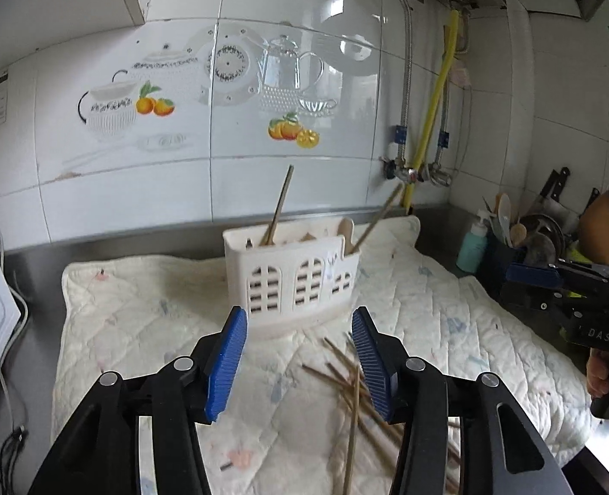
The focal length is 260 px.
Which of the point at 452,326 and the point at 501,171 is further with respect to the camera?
the point at 501,171

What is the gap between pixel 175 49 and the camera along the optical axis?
290mm

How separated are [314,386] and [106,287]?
373mm

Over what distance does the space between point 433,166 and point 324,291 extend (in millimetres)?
440

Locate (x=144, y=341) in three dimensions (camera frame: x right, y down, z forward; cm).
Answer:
(-22.7, 13.5, 31.0)

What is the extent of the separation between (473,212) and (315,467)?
2.338ft

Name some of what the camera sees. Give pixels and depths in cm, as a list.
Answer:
- quilted cream cloth [447,312]: 42.2 cm
- white slotted plastic utensil caddy [297,277]: 33.6 cm

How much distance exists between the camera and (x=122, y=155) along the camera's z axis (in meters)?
0.330

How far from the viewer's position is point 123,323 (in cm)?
33.0

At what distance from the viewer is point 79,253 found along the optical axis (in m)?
0.335

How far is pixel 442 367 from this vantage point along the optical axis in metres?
0.311

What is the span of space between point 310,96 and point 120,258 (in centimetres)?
44.0

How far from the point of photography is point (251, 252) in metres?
0.293

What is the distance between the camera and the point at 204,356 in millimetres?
82

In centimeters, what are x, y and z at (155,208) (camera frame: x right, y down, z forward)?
(-25.1, -6.5, 39.3)

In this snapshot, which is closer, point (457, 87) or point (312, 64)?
point (312, 64)

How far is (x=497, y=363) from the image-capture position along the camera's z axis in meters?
0.302

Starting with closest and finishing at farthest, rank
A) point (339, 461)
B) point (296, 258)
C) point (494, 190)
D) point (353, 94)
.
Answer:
point (339, 461) → point (296, 258) → point (353, 94) → point (494, 190)
